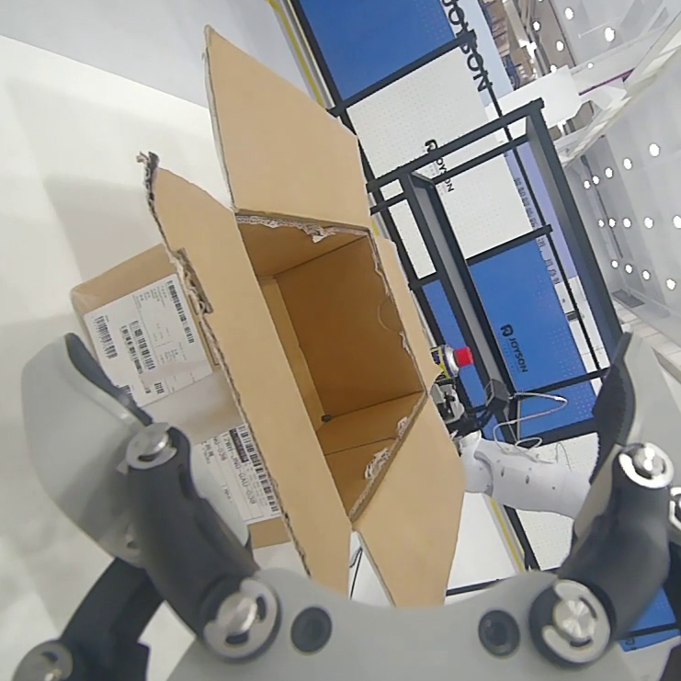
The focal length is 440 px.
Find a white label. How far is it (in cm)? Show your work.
Pixel: (144, 337)
Edge pixels: (128, 296), (171, 391)
Size in the image = √((171 - 128)² + (391 - 296)²) = 104 px
Actual size ≈ 7.7 cm
Depth = focal length · actual size / size in the image = 440 · 7.7 / 104 = 32.6 cm
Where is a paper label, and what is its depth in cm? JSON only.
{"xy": [231, 455], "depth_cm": 28.4}
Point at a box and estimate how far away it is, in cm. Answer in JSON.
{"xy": [304, 311], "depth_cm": 61.9}
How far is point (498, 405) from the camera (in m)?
1.176
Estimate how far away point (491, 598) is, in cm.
6.2
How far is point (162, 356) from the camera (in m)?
0.317
